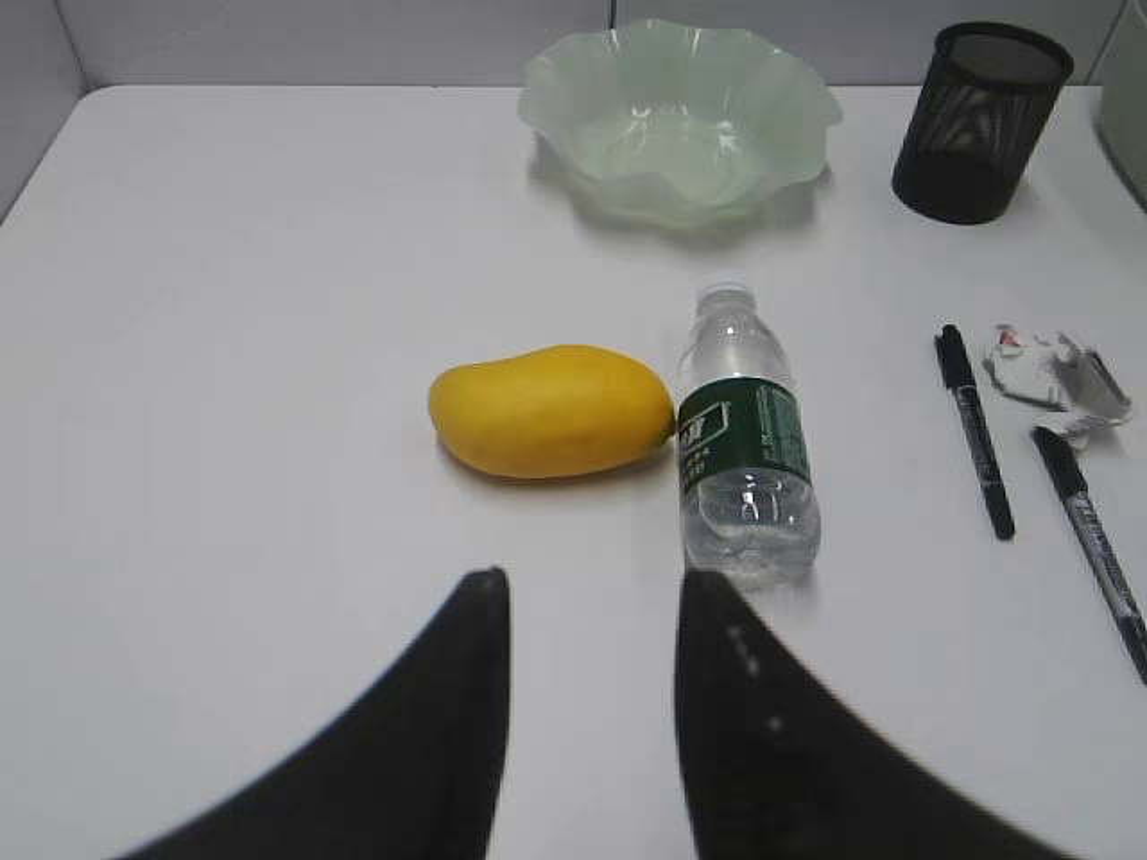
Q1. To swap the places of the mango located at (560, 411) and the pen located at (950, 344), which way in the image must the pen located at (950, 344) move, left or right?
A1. left

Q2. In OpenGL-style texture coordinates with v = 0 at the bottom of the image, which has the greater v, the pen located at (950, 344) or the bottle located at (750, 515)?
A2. the pen

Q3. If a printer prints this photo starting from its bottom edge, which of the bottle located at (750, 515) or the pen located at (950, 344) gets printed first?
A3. the bottle

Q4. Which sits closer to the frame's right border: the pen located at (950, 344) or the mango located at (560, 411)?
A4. the pen

